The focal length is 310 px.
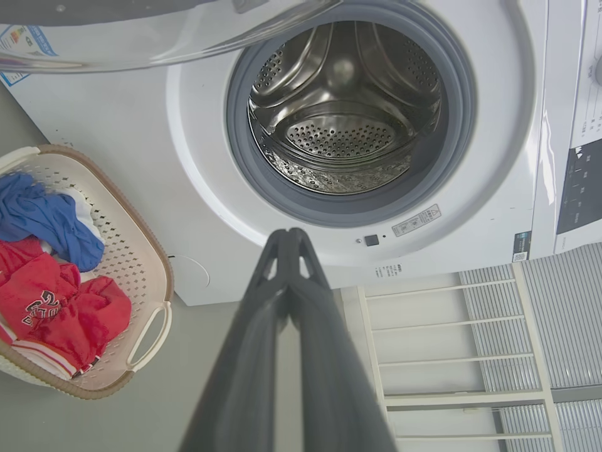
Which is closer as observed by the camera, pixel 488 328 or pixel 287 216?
pixel 287 216

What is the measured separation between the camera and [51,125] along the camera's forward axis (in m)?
0.475

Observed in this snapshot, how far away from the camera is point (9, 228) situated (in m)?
0.381

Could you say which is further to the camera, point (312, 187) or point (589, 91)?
point (312, 187)

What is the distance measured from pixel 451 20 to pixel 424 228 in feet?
1.000

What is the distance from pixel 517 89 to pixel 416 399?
1.783m

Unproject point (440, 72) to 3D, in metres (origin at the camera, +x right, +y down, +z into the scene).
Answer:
(0.175, -0.193, 0.377)

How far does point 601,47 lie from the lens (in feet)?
1.082

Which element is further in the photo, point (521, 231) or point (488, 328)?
point (488, 328)

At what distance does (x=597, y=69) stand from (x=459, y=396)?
171.3cm

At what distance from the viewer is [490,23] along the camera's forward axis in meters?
0.336

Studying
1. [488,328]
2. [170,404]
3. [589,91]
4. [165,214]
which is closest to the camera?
[589,91]

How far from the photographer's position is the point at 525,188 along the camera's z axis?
0.443 meters

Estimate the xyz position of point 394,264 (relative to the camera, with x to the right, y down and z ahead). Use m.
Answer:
(0.169, 0.070, 0.562)

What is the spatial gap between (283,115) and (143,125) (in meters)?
0.452

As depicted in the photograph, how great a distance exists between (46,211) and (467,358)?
76.50 inches

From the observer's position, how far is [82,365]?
43.1cm

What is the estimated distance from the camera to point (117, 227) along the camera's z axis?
1.644ft

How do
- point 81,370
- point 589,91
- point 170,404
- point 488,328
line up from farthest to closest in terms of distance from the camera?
point 488,328 → point 170,404 → point 81,370 → point 589,91

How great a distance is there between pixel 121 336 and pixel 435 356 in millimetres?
1757

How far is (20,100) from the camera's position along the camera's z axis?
0.455 metres

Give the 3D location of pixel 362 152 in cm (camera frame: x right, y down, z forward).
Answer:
(16.2, -19.8, 82.1)

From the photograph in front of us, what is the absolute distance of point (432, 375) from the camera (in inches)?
68.25
